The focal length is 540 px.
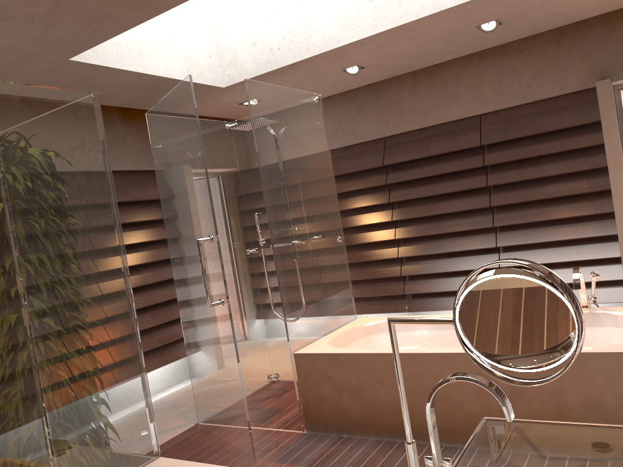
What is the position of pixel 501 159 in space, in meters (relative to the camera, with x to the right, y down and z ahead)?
(1.71, -0.67, 4.86)

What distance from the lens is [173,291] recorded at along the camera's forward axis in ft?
16.8

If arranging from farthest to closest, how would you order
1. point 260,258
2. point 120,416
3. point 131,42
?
point 260,258
point 131,42
point 120,416

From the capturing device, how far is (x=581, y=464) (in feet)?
3.54

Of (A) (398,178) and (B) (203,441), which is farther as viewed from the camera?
(A) (398,178)

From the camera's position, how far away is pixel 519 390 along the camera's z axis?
2622 millimetres

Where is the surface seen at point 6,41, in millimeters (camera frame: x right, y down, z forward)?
(-1637, -1030, 2895)

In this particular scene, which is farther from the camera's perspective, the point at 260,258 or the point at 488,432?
the point at 260,258

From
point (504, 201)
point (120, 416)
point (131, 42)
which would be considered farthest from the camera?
point (504, 201)

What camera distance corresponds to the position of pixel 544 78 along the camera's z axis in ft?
15.3

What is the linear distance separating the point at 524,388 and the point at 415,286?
2856mm

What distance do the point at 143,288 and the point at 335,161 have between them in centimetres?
239

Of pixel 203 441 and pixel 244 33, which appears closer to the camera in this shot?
pixel 203 441

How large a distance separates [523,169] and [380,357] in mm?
2669

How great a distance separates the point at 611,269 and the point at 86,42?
430 centimetres

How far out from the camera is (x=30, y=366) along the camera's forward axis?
1.47m

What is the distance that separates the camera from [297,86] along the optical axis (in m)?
4.89

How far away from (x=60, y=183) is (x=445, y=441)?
229 cm

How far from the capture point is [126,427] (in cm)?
167

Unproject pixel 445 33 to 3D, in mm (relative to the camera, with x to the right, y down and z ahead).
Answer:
(997, -1492, 4028)

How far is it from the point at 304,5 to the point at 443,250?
8.50 feet

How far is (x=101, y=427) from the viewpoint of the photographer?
5.24ft

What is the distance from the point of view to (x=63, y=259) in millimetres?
1561
